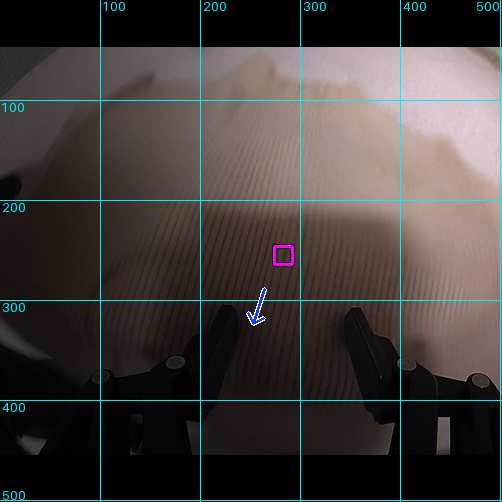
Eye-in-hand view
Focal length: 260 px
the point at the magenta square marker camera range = 15 cm.
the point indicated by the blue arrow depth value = 13 cm.
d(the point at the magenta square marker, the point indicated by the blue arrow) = 4 cm.
